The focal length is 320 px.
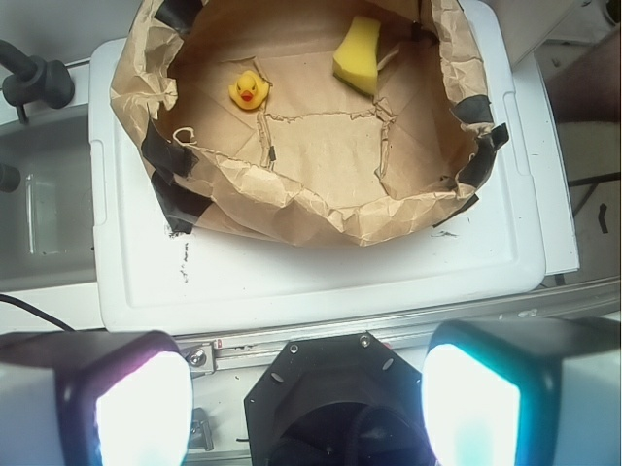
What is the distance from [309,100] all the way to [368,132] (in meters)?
0.065

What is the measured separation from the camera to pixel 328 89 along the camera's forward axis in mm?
310

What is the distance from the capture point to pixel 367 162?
303 mm

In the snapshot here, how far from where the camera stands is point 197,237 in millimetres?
307

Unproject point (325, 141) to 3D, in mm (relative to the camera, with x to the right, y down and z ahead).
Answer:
(28, -92, 304)

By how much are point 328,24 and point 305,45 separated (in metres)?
0.028

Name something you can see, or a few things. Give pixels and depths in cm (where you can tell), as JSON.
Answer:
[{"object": "metal rail", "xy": [408, 325]}, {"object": "green sponge", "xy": [356, 53], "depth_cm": 29.2}, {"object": "small yellow duck", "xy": [250, 90]}, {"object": "white plastic lid", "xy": [321, 278]}, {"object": "brown paper basin", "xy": [321, 208]}]

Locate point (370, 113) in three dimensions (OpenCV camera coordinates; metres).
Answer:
(0.073, -0.121, 0.308)

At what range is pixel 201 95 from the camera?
1.022ft

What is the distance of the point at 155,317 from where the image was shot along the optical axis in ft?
0.988

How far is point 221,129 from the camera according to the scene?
1.015 ft

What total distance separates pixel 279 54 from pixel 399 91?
124 mm

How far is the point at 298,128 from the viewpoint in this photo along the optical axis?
30.5cm

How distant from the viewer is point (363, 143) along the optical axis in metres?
0.304

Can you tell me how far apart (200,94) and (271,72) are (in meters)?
0.073
